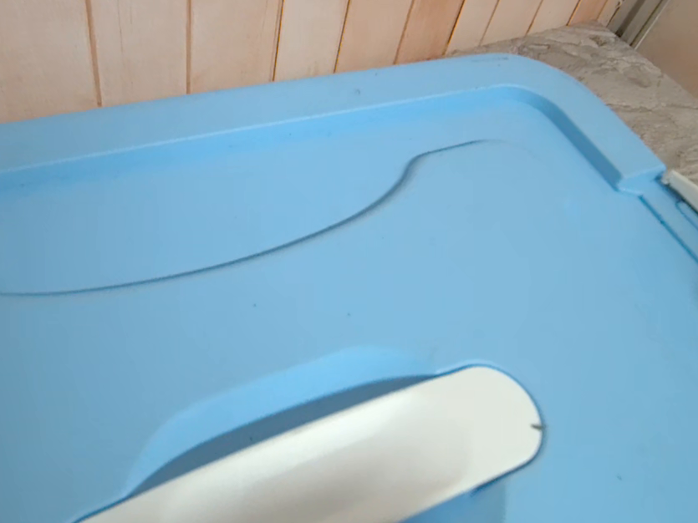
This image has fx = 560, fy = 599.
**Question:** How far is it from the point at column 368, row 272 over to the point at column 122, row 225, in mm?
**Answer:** 69 millimetres

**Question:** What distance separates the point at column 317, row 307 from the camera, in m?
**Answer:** 0.148 metres

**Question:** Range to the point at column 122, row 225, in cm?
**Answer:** 14.5 centimetres

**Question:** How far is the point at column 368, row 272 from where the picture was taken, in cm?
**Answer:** 16.0 centimetres

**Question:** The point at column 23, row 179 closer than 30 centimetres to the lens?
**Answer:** Yes

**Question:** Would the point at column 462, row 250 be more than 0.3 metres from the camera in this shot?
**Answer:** No

